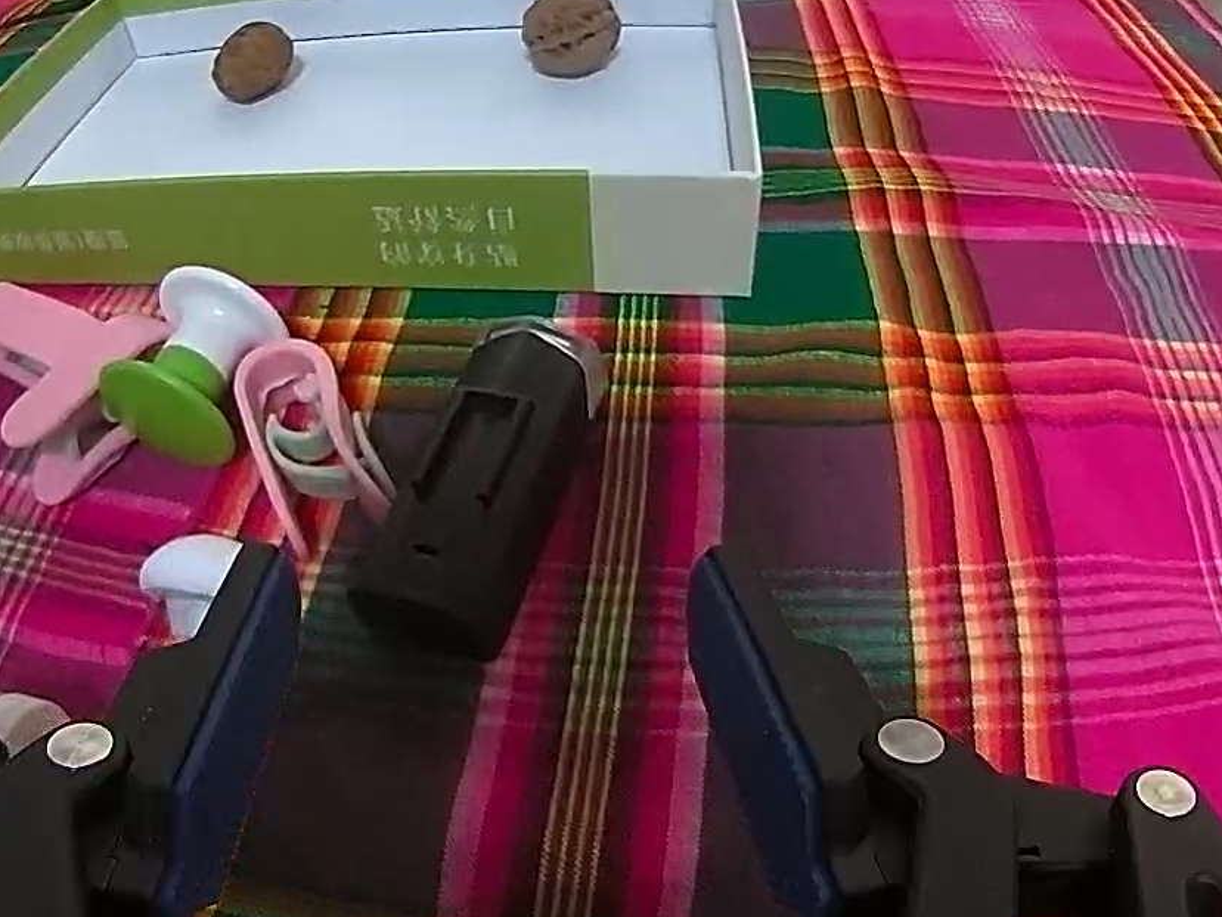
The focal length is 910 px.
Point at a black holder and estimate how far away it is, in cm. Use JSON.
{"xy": [478, 486], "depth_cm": 15.8}
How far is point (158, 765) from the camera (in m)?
0.073
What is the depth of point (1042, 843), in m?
0.062
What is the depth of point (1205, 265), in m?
0.194
